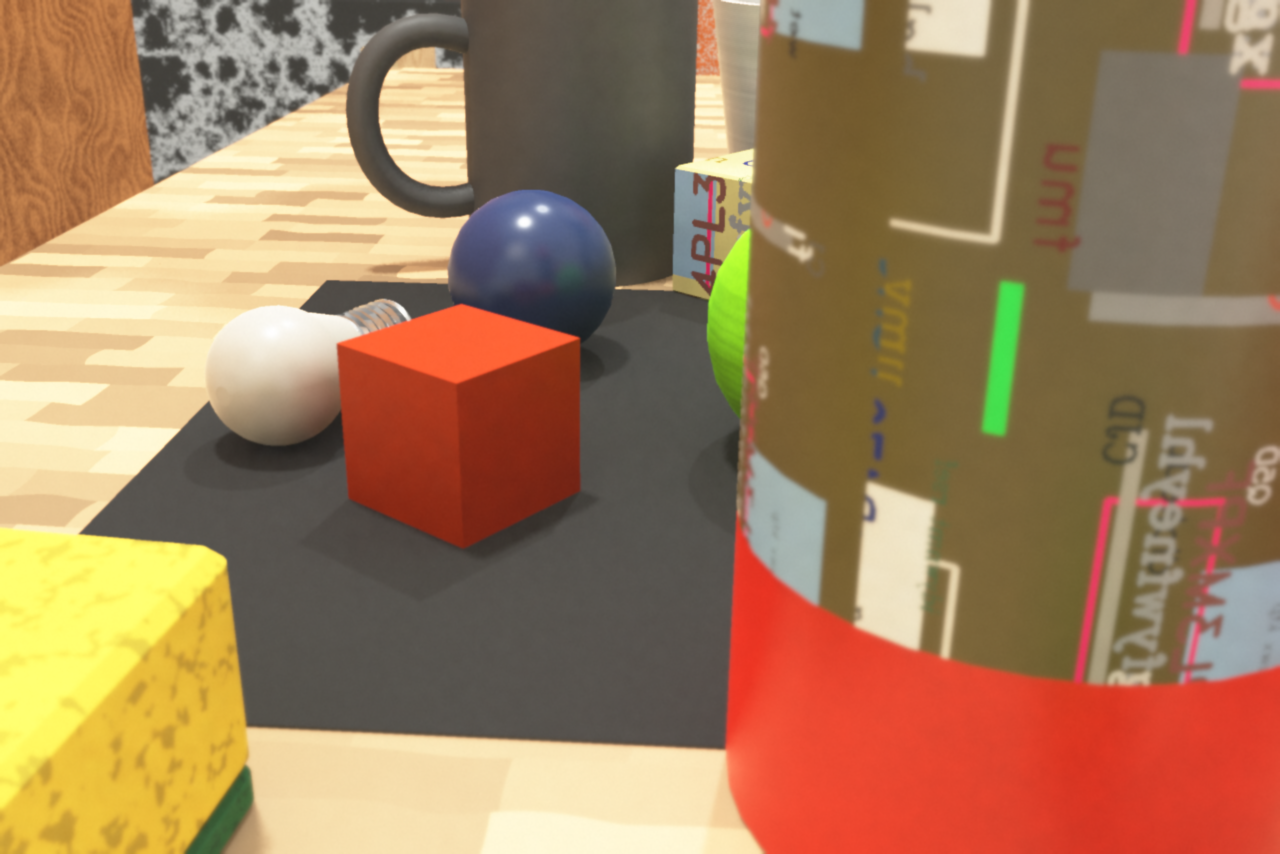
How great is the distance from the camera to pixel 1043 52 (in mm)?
116

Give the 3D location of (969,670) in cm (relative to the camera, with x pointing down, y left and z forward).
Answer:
(2.6, -3.5, 14.1)

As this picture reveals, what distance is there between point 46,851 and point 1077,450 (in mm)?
108

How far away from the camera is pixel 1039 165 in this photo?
12.0 centimetres

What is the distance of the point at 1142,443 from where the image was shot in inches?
4.99

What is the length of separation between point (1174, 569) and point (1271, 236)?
1.34 inches

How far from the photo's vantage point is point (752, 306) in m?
0.16

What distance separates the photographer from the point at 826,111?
133 mm

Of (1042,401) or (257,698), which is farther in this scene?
(257,698)

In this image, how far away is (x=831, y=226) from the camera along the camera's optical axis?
0.14m

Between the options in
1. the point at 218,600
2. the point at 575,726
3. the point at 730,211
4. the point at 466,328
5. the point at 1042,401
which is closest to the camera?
the point at 1042,401

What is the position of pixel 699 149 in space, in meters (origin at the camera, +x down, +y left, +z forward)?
(-0.128, -0.027, 0.610)

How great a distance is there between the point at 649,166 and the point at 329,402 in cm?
15.3

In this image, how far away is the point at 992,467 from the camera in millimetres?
131

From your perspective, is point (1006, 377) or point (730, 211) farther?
point (730, 211)

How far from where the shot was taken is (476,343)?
255 millimetres
